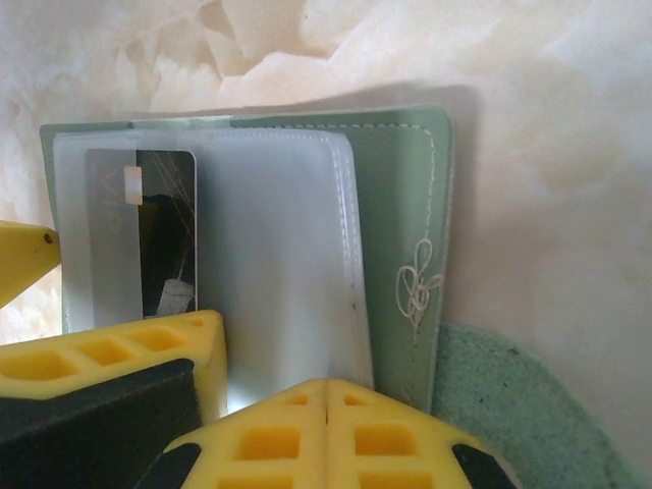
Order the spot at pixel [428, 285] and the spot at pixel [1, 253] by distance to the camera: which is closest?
The spot at pixel [428, 285]
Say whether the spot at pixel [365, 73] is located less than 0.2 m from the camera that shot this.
Yes
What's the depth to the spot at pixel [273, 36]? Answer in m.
0.097 m
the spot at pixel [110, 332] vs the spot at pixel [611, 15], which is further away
The spot at pixel [110, 332]
